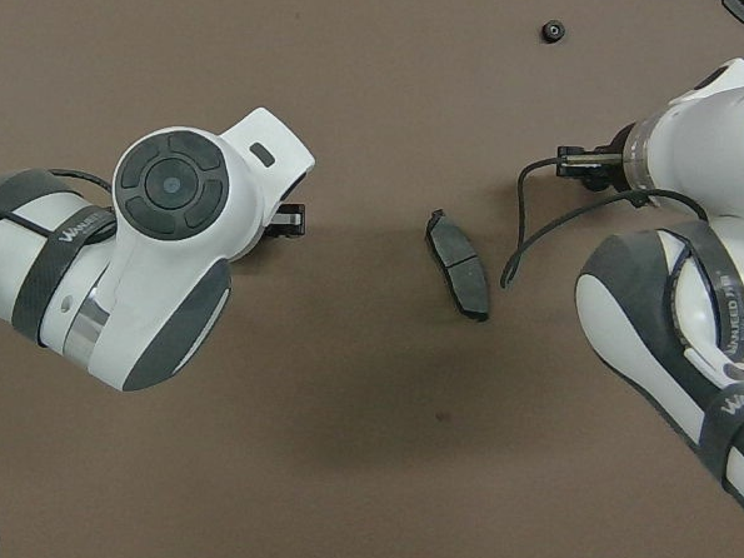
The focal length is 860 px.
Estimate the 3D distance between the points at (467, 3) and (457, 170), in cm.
17.9
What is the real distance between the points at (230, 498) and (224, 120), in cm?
37.7
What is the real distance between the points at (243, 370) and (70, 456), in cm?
18.8
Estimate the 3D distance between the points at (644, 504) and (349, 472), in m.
0.292
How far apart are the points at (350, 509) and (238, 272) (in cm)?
25.6
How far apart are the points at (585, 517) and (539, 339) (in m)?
0.176
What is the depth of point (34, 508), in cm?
83.0
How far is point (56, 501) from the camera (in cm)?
83.4
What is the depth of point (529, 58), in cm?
89.7
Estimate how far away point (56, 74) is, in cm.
89.2
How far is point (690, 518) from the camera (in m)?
0.842
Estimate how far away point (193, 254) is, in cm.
53.3
